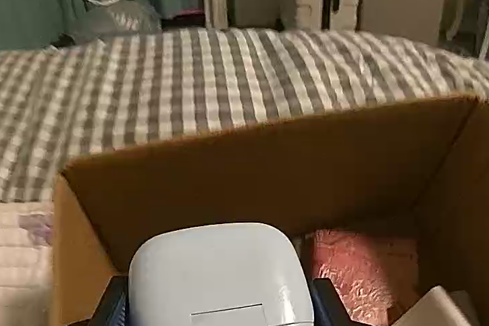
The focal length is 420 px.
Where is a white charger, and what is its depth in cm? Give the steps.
Location: (219, 309)
Endpoints: (129, 322), (310, 301)
Size in the image = √((310 - 129)² + (322 - 301)²) = 182 px
Actual size ≈ 4.7 cm
Depth = focal length × actual size / size in the image = 420 × 4.7 / 182 = 10.8 cm
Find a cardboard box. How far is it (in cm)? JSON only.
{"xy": [444, 163], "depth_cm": 22.2}
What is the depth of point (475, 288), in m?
0.201
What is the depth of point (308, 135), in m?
0.182
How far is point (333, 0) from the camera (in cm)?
149.8
